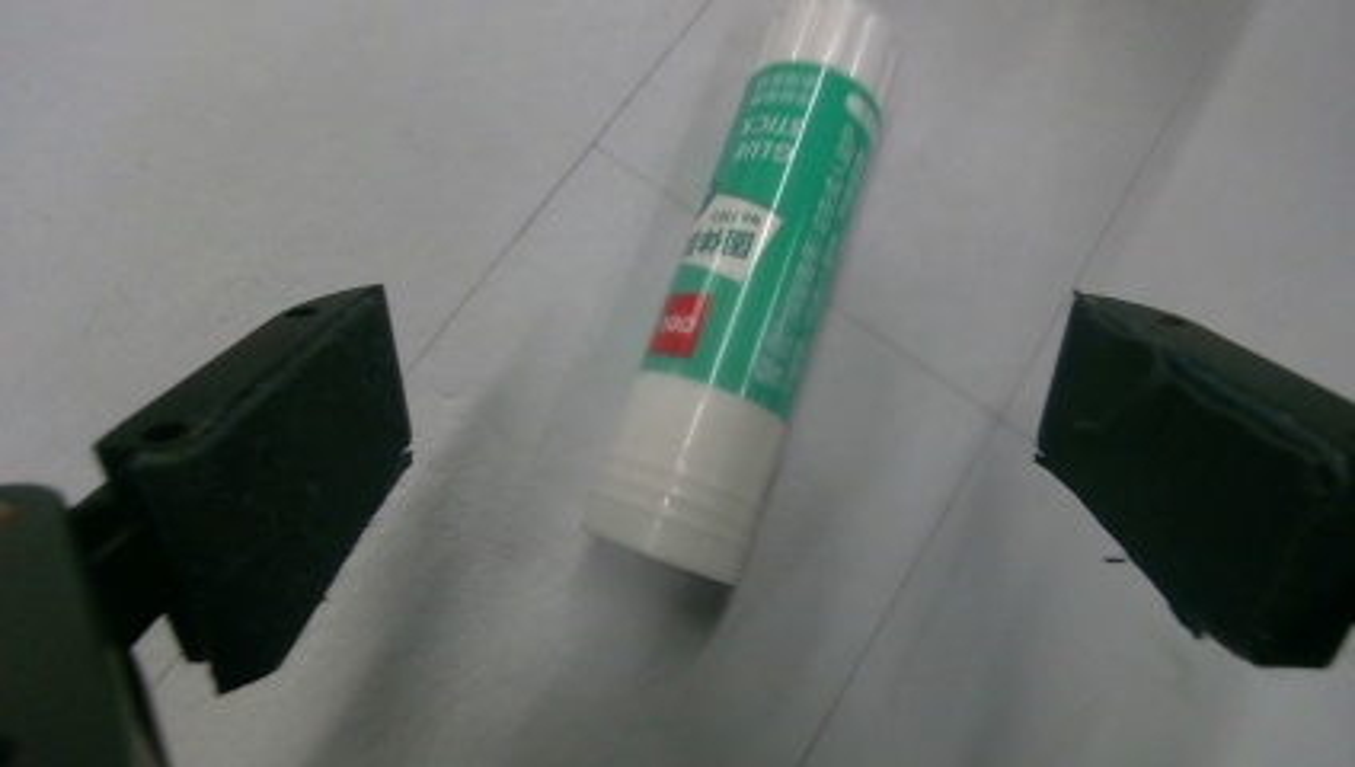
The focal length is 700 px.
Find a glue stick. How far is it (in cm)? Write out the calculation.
Location: (752, 305)
Edges: (684, 255), (826, 305)
Span in pixels = sqrt((826 - 684)^2 + (305 - 255)^2) = 151 px
Actual span: about 2.4 cm
Distance = focal length * actual span / span in pixels = 700 * 2.4 / 151 = 11.1 cm
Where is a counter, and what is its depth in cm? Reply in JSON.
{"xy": [241, 132], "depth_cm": 12.9}
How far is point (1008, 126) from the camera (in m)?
0.140
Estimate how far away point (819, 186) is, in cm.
10.8
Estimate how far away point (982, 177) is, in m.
0.137
